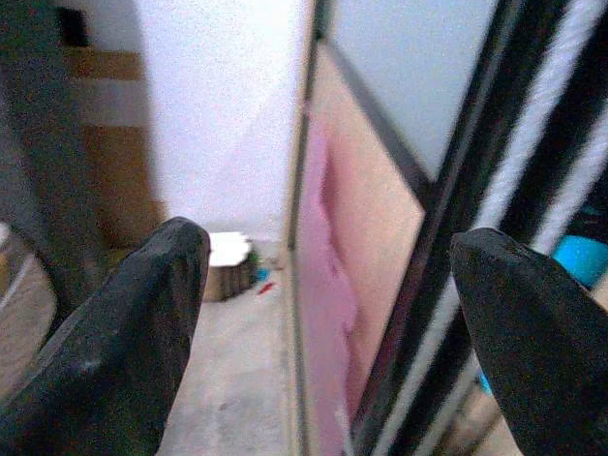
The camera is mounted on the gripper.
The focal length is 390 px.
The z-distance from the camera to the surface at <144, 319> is 0.06m.
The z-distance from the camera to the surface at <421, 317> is 0.28m.
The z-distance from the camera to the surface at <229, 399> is 0.88m.
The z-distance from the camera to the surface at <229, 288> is 1.10m.
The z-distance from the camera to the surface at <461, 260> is 0.10m.
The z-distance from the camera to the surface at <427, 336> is 0.28m.
